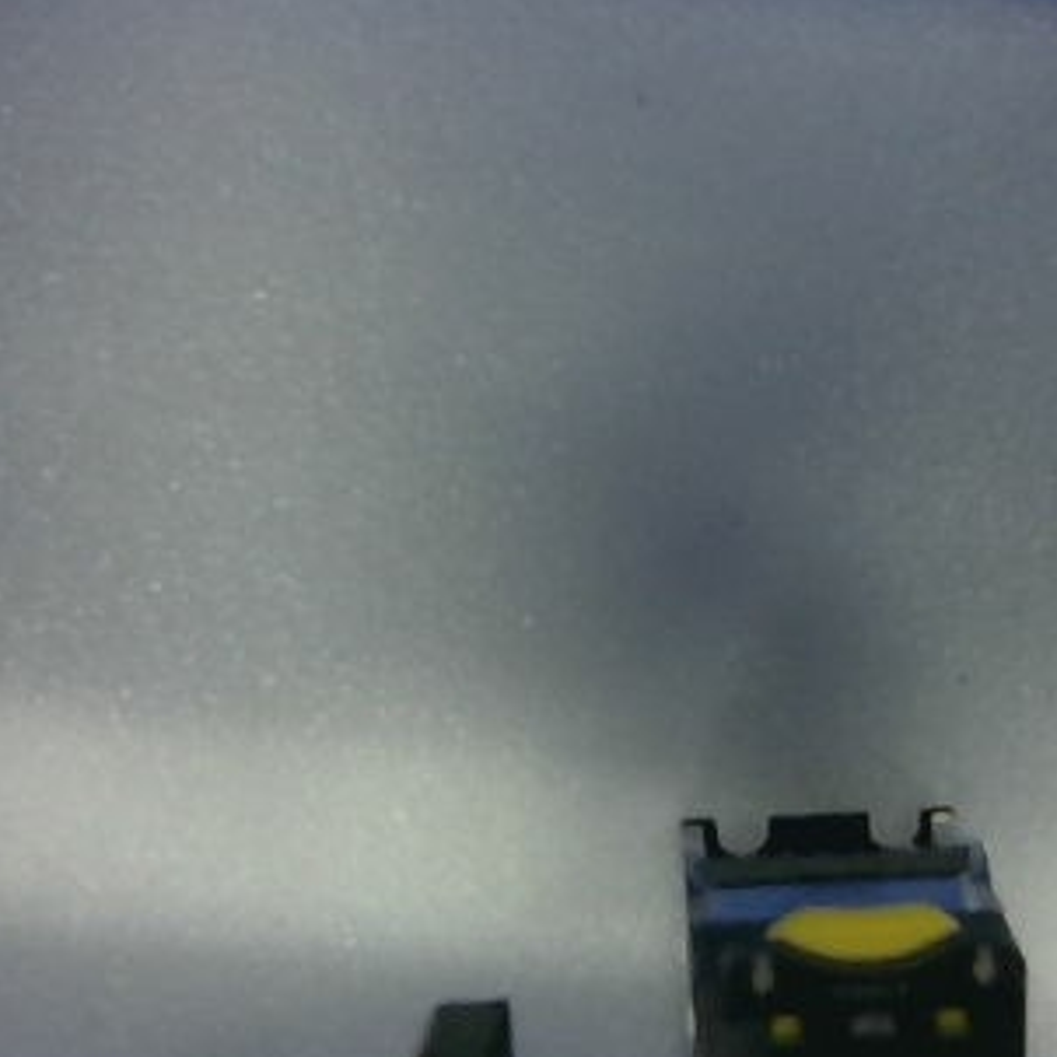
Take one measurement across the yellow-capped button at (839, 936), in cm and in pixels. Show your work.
True size ≈ 1.5 cm
Edge pixels: (771, 939), (957, 932)
Apparent size = √((957 − 771)² + (939 − 932)²) = 186 px
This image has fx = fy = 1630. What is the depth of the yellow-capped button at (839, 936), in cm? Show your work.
Distance = focal length × true size ÷ apparent size = 1630 × 1.5 ÷ 186 = 13.1 cm
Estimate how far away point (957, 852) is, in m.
0.157
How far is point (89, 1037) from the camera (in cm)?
17.2
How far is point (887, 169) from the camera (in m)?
0.158
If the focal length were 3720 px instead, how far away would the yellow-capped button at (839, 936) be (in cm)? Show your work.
Distance = focal length × true size ÷ apparent size = 3720 × 1.5 ÷ 186 = 30.0 cm
